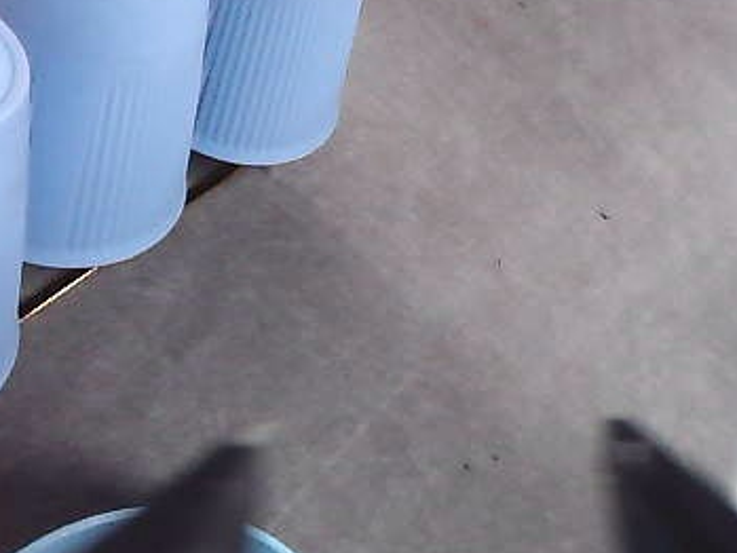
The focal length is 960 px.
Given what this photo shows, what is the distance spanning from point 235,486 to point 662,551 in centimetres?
4.5

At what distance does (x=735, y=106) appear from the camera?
593mm

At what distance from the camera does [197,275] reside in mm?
390

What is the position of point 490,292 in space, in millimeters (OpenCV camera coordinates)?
(57, 7, 442)

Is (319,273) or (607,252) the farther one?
(607,252)

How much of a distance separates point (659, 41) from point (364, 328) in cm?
32.0

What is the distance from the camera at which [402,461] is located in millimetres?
382

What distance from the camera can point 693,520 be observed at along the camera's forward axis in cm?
9.3

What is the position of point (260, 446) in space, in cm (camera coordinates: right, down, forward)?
(-4.0, 6.3, 36.3)

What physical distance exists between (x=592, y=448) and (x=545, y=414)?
2.5 cm

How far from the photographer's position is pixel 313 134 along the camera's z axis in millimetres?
376

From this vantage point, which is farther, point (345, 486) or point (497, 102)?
point (497, 102)

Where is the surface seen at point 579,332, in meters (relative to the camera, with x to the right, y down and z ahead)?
(0.100, 0.027, 0.450)

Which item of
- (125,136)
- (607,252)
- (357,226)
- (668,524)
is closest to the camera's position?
(668,524)

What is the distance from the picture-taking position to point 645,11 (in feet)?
1.997

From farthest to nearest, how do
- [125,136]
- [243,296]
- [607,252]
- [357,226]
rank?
[607,252] > [357,226] > [243,296] > [125,136]

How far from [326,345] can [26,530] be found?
12.9cm

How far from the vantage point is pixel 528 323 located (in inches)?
17.34

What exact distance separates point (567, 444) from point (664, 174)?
0.194m

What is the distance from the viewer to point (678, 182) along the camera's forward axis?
1.750 feet

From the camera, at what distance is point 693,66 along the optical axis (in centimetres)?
59.8

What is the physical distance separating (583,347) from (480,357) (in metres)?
0.058
